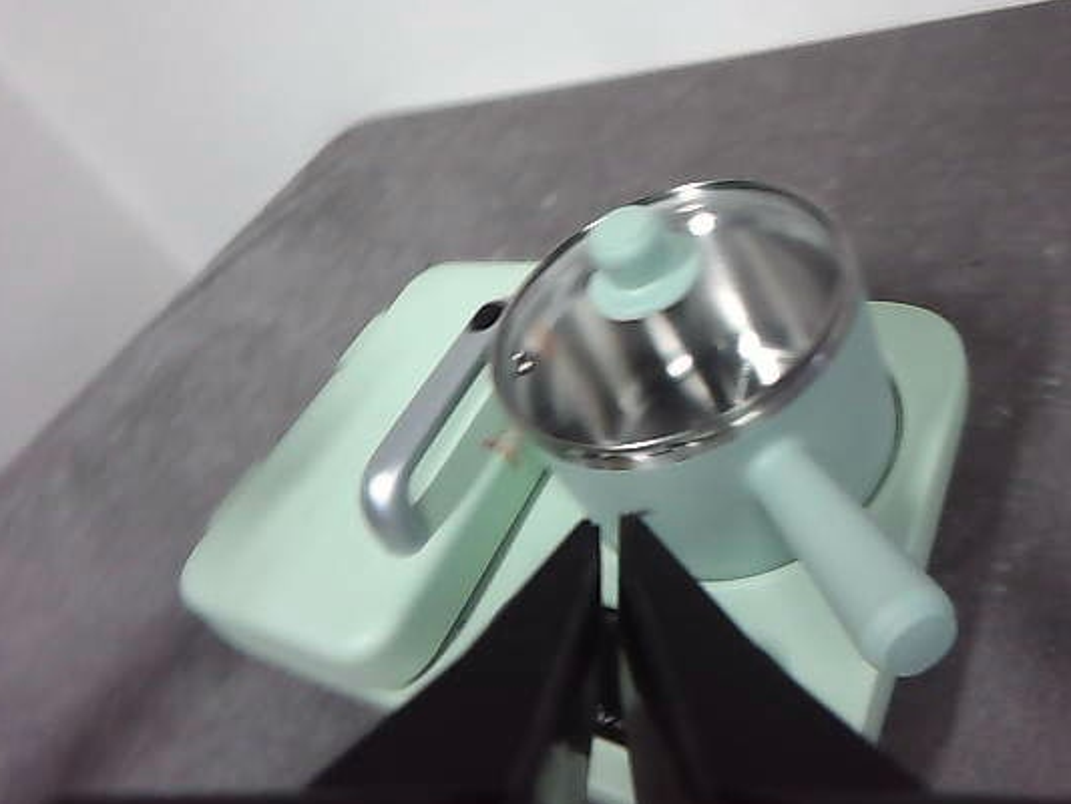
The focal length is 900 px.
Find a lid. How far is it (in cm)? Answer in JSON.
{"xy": [694, 308], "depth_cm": 34.8}
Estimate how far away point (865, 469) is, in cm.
36.0
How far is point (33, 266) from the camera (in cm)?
132.0
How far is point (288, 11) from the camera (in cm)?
100.9
